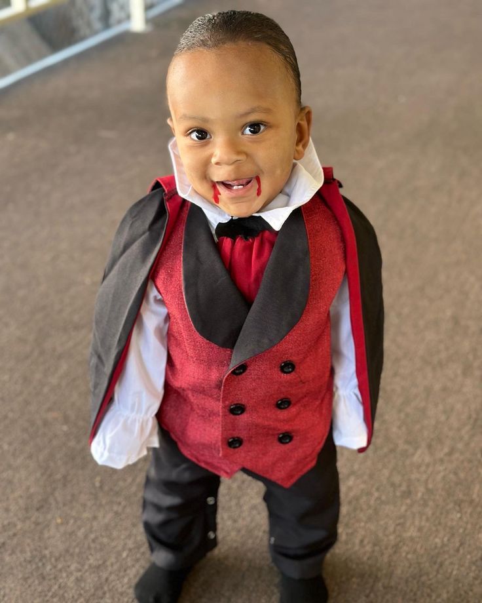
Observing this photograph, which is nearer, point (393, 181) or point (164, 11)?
point (393, 181)

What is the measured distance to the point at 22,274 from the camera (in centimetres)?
191

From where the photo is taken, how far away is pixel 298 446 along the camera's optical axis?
3.29 feet

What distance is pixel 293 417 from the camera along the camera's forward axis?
0.98 meters

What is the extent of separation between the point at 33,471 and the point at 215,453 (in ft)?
1.82

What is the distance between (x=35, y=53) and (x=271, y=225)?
2.68 m

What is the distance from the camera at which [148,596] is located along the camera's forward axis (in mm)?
1188

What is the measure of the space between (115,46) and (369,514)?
272 centimetres

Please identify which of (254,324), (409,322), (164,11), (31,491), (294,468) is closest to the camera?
(254,324)

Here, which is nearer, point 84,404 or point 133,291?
point 133,291

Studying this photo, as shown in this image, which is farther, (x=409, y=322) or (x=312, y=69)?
(x=312, y=69)

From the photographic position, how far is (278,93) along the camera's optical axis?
766mm

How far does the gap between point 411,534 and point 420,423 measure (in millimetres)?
271

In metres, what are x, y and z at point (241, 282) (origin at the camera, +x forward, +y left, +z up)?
(0.89, 0.00, 0.02)

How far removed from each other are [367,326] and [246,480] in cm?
57

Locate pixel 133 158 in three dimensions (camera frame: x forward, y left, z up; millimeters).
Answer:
(2482, 360, 479)

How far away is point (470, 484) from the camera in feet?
4.57

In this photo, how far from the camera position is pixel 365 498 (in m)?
1.37

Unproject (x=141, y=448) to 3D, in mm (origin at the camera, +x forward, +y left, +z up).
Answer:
(1041, 140, -207)

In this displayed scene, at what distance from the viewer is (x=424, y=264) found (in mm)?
1966

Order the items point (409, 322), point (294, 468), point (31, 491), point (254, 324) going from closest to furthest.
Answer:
point (254, 324), point (294, 468), point (31, 491), point (409, 322)

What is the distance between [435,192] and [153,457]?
4.94 feet

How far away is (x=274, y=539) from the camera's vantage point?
1.16 m
